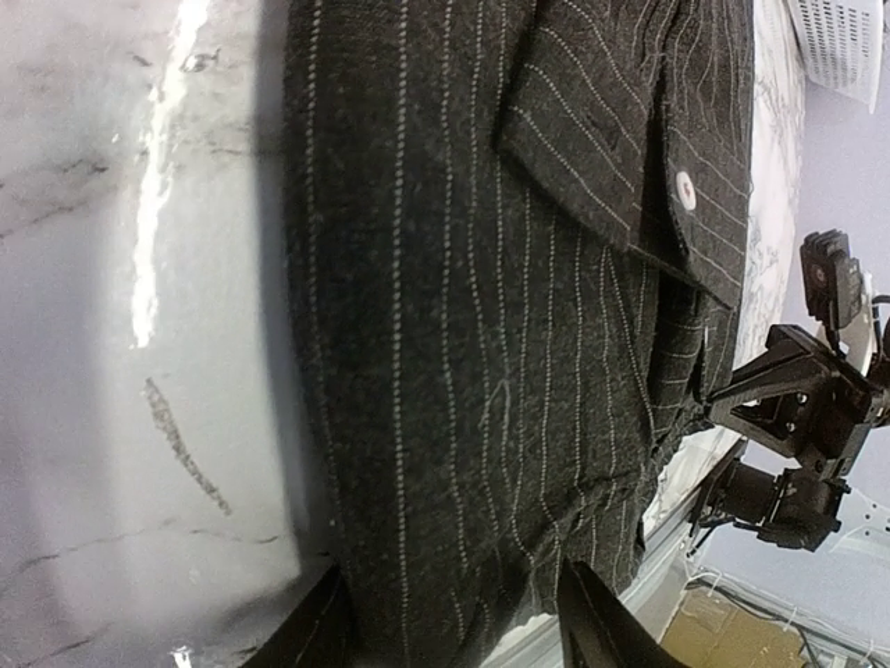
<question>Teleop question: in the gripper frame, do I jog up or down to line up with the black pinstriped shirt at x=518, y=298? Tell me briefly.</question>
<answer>Move up.</answer>
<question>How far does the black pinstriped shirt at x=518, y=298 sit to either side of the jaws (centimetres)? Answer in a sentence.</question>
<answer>The sideways correction needed to align the end effector with the black pinstriped shirt at x=518, y=298 is 1.2 centimetres to the right.</answer>
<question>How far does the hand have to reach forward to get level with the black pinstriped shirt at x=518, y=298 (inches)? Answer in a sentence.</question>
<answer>In the gripper's forward direction, the gap from the tips to the black pinstriped shirt at x=518, y=298 measures 1.0 inches.</answer>
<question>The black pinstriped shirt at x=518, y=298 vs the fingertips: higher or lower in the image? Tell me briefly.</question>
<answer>The black pinstriped shirt at x=518, y=298 is higher in the image.</answer>
